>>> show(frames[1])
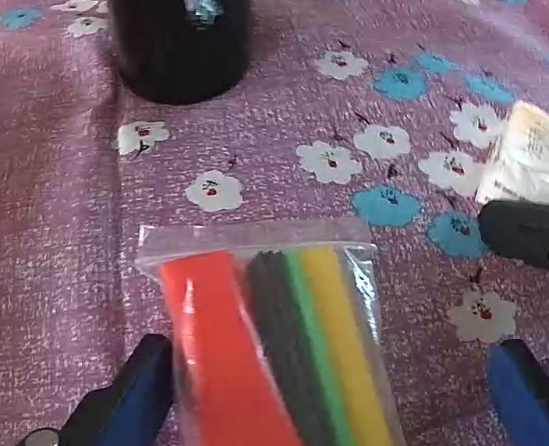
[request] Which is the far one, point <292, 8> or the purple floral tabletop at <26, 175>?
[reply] point <292, 8>
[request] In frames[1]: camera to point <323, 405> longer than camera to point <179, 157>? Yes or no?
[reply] no
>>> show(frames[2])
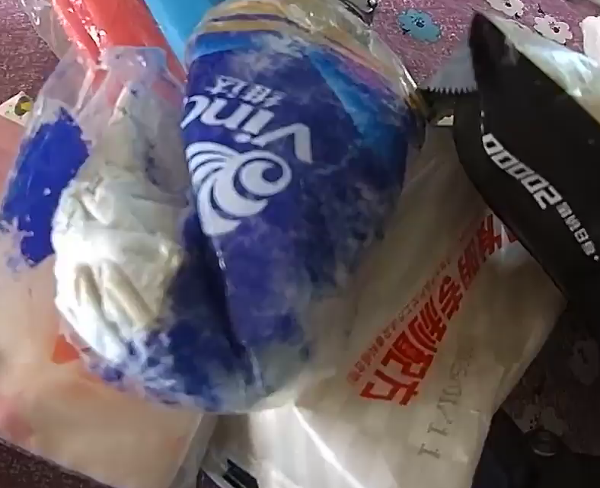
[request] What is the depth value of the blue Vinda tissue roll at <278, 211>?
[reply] 0.056 m
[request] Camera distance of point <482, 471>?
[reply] 0.077 m
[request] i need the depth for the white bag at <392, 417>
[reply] 0.070 m
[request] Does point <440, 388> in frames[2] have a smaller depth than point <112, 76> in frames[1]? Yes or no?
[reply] yes
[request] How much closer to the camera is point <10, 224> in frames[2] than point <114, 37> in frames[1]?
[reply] 0.106 m
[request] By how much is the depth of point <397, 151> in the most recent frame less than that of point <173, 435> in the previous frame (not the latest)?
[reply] 0.046 m
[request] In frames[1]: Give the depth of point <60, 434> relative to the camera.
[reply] 0.075 m
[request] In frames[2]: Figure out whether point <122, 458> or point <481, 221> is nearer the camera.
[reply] point <122, 458>
